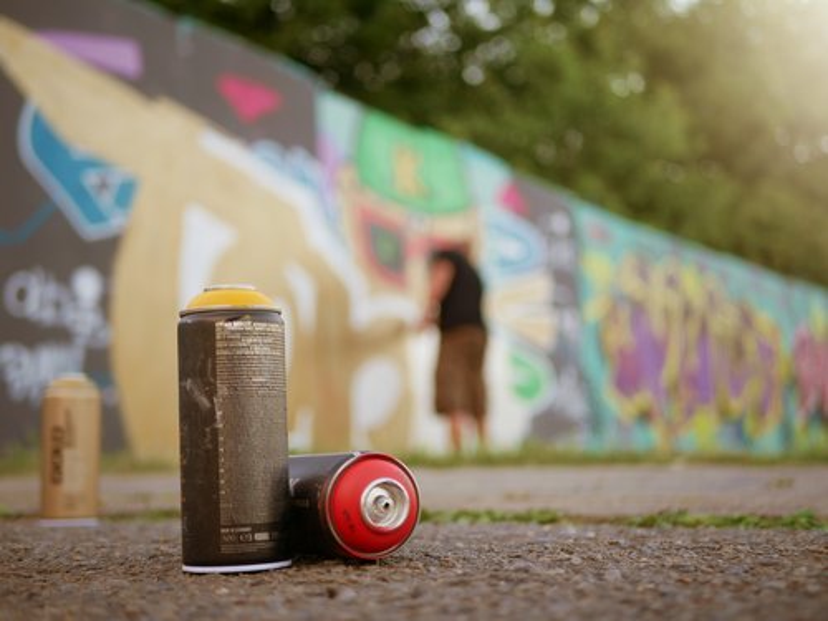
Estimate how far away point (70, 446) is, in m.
1.302
